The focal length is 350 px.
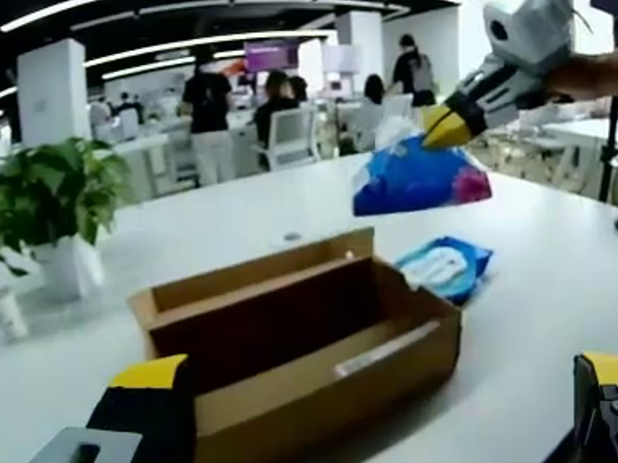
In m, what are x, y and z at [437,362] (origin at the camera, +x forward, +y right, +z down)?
(0.309, 0.122, 0.133)

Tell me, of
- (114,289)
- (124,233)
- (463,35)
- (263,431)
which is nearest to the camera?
(263,431)

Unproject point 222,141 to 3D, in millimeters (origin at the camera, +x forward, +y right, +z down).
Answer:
(2860, -770, -756)

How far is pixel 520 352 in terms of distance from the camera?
332mm

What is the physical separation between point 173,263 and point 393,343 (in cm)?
51.8

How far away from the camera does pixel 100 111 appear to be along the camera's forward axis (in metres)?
5.053

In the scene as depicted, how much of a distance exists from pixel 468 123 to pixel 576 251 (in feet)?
1.384

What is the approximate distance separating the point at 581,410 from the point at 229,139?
3046 mm

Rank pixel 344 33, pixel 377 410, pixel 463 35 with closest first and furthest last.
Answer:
pixel 377 410 < pixel 463 35 < pixel 344 33

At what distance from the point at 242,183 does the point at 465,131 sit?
97.7 cm

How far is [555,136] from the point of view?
192.4 centimetres

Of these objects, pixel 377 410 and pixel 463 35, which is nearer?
pixel 377 410

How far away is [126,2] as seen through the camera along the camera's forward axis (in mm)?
3670

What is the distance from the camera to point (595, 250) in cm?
47.4

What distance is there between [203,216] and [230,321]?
2.009 feet

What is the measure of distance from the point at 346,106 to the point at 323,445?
3.943 meters

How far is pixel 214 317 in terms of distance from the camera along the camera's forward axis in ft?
1.186

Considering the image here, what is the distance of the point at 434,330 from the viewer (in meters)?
0.291

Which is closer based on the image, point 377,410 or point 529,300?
point 377,410

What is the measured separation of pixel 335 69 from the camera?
149.55 inches

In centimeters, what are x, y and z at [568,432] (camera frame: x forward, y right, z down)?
(21.7, 23.0, 20.3)

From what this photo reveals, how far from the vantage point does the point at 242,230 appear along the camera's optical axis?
0.794m

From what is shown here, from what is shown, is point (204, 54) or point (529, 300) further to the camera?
point (204, 54)
